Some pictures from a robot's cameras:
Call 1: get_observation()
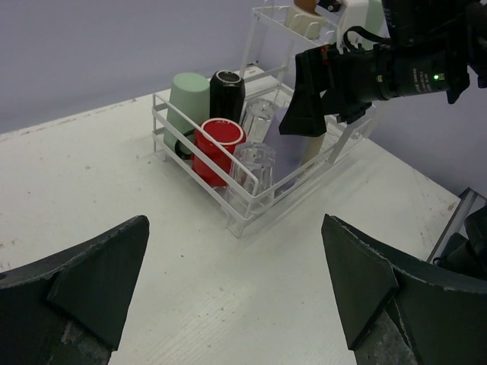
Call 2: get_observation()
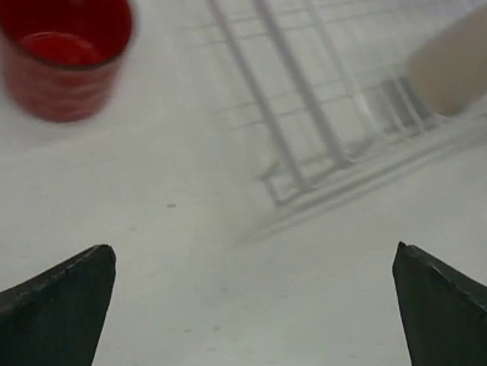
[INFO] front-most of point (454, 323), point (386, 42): point (454, 323)
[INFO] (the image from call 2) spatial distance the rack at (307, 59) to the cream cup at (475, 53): 16 centimeters
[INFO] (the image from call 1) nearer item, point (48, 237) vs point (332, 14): point (332, 14)
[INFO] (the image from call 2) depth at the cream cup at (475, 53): 43 centimeters
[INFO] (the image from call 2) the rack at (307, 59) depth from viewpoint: 48 centimeters
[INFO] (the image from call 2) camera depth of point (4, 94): 36 centimeters
